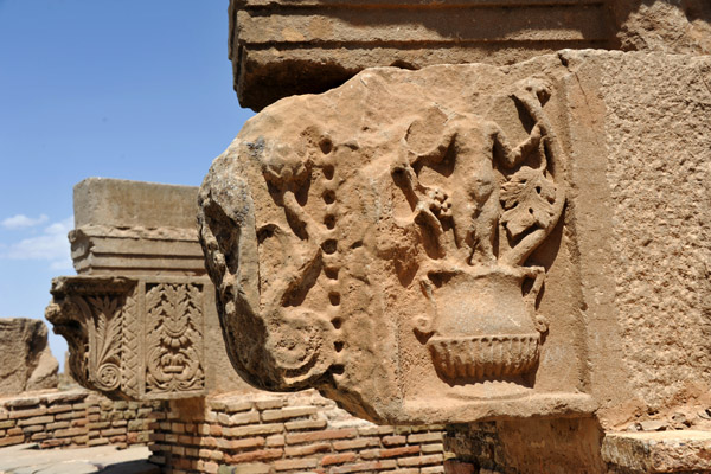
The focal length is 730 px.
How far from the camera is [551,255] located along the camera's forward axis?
234 centimetres

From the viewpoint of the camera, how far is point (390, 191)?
2.19m

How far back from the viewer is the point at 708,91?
2471 mm

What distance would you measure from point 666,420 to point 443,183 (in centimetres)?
101

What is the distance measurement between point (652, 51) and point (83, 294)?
4.68 m

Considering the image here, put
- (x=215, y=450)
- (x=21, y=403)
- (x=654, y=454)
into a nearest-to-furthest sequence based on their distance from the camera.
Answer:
(x=654, y=454), (x=215, y=450), (x=21, y=403)

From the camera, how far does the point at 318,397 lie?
6.22 meters

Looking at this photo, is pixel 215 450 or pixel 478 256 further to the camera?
pixel 215 450

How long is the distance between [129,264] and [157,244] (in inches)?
11.6

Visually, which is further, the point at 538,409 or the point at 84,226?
the point at 84,226

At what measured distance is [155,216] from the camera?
6730 millimetres

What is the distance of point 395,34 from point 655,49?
933mm

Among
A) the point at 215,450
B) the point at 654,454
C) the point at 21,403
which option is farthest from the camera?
the point at 21,403

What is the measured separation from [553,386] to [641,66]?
43.3 inches

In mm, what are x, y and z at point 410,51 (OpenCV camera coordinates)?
(200, -674, 2645)

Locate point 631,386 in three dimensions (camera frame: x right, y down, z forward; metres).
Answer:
(0.85, 0.46, 2.24)

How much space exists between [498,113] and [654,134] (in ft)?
1.71

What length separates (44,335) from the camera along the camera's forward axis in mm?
10312

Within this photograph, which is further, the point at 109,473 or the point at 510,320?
the point at 109,473

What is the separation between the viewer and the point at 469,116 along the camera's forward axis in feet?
7.72

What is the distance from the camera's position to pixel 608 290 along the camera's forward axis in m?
2.26

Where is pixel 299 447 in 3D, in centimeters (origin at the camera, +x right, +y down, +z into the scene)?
(-45, 169, 586)

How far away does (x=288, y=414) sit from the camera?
5.87m
